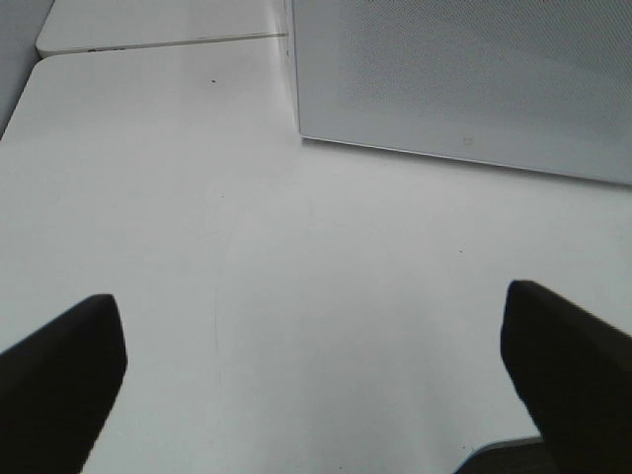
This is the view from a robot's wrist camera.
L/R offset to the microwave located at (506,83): 16.6 cm right.
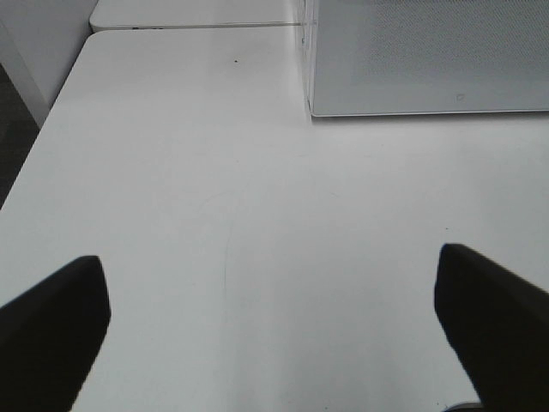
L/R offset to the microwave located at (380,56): 12.0 cm right.
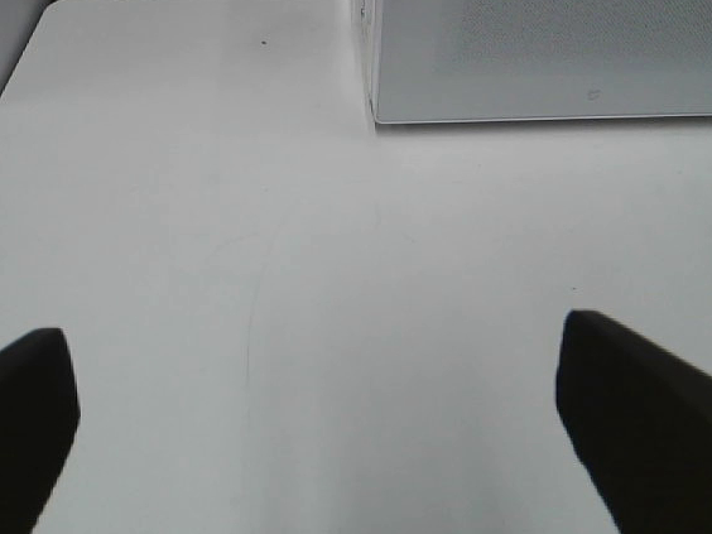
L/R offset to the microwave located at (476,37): 12.1 cm right.
